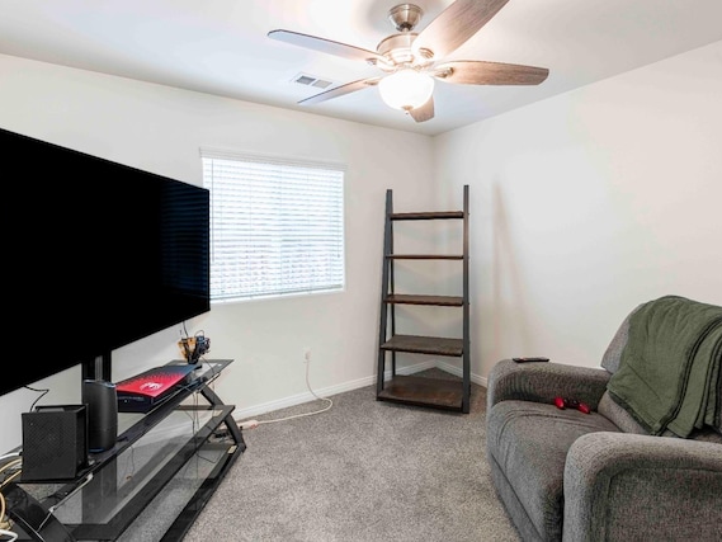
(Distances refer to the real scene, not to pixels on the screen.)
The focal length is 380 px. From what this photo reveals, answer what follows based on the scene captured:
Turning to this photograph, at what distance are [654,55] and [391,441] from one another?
280cm

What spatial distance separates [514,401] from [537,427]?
294 millimetres

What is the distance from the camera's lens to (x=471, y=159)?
11.3 ft

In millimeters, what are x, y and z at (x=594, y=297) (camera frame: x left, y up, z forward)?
(-1619, -185, 2569)

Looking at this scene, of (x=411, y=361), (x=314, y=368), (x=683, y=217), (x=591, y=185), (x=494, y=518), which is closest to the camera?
(x=494, y=518)

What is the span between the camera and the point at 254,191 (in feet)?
9.54

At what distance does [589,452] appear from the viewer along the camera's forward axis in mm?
1157

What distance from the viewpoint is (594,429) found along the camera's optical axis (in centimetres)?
165

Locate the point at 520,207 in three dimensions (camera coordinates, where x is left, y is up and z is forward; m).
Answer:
(-1.31, 0.52, 3.05)

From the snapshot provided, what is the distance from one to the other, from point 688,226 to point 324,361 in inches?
105

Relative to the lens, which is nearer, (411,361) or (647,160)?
(647,160)

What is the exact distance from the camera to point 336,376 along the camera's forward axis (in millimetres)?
3327

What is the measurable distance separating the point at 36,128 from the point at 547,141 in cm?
329

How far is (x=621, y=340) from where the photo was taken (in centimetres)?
193

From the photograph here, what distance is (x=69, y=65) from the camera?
2242mm

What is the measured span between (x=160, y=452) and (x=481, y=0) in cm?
265

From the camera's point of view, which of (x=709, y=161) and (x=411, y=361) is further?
(x=411, y=361)

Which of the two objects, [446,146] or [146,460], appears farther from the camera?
[446,146]

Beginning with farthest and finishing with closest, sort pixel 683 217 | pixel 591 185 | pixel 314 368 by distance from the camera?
pixel 314 368
pixel 591 185
pixel 683 217

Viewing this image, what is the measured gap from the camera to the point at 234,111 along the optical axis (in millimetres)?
2794

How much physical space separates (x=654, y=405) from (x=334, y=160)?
8.82ft

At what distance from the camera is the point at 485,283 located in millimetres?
3381

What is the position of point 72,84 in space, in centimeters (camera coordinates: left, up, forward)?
(168, 109, 227)
